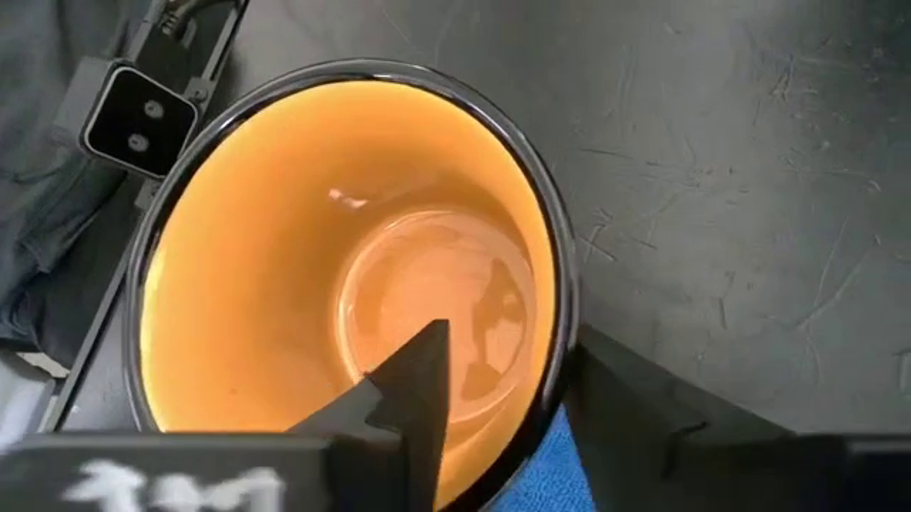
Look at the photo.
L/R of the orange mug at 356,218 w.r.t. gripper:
Left
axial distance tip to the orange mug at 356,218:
6.0 cm
